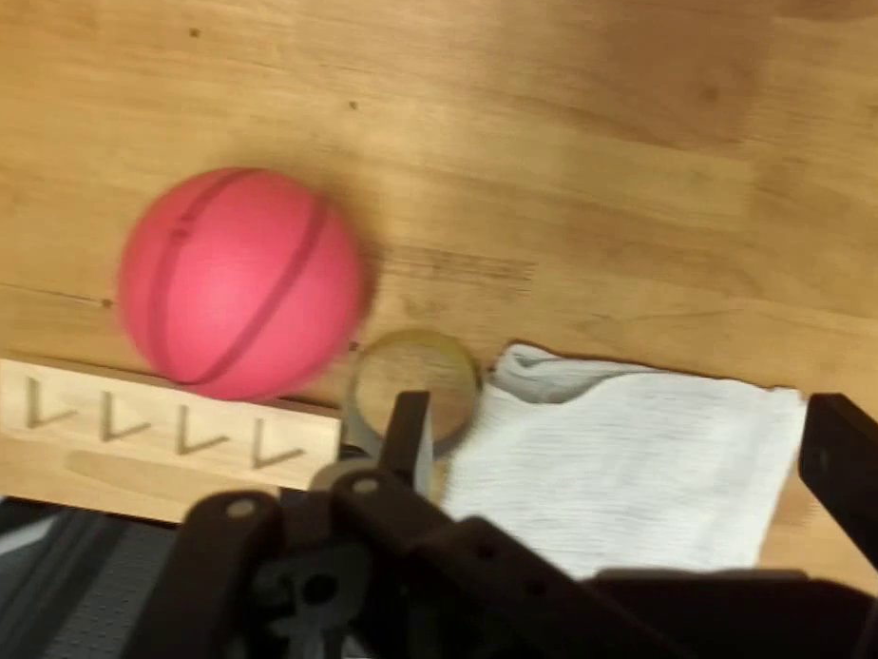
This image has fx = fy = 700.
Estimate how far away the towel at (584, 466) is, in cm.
45.9
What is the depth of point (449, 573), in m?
0.088
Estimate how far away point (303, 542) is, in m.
0.110
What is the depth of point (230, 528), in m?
0.102
